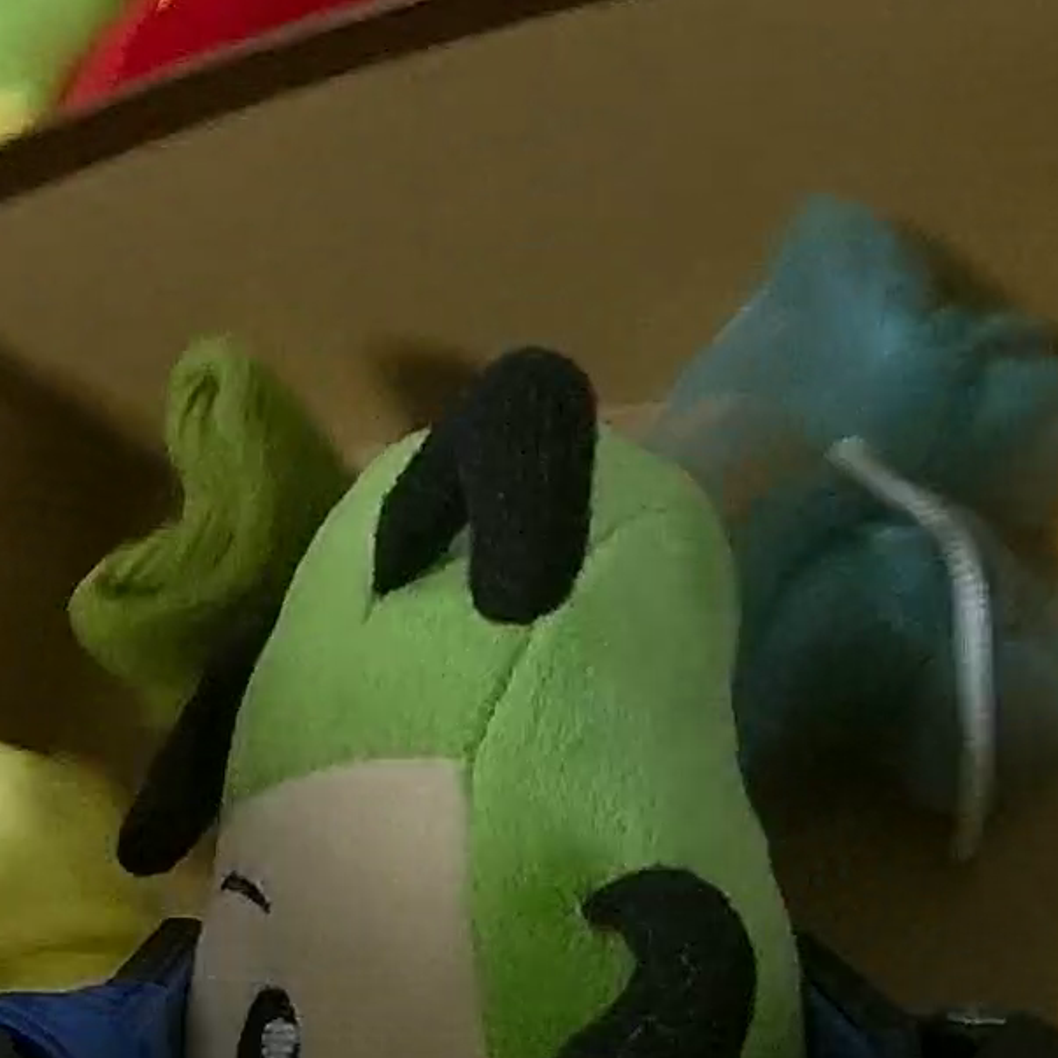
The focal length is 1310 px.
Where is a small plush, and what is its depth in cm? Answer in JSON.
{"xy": [493, 995], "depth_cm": 9.4}
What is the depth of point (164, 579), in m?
0.210
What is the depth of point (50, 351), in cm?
27.1
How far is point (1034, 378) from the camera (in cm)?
19.6
